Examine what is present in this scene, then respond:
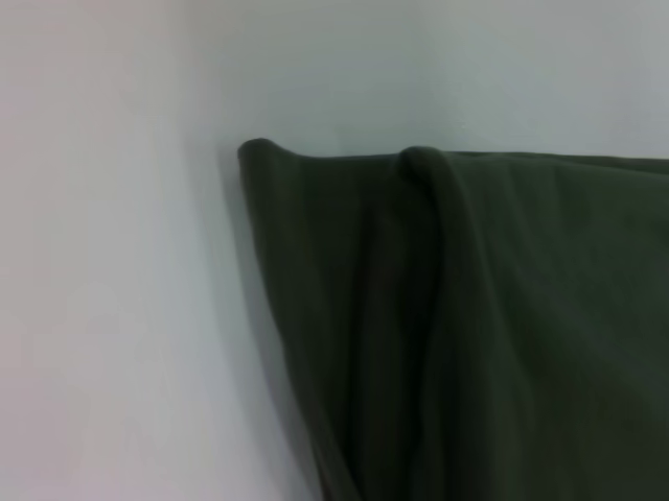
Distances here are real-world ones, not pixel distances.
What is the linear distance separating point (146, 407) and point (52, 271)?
45 millimetres

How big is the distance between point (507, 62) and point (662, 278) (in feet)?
0.395

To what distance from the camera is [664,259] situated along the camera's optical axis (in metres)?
0.294

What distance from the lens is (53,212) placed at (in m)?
0.177

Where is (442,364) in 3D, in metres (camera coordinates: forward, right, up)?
(0.211, 0.038, -0.037)

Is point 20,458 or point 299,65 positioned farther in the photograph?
point 299,65

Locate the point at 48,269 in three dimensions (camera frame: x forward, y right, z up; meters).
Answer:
(0.172, -0.075, -0.004)

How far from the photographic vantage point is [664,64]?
1.196 feet

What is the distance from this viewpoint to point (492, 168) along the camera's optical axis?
25.0 cm

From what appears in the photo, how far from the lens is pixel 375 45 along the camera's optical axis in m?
0.256

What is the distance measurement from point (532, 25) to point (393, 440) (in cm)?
21.6

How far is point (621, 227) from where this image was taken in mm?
286

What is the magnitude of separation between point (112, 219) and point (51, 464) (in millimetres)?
67

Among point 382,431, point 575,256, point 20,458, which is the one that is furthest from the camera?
point 575,256

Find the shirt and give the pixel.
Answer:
[491, 335]

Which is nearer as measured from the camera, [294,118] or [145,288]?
[145,288]

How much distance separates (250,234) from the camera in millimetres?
205

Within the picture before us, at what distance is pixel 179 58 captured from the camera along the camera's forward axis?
0.689 feet
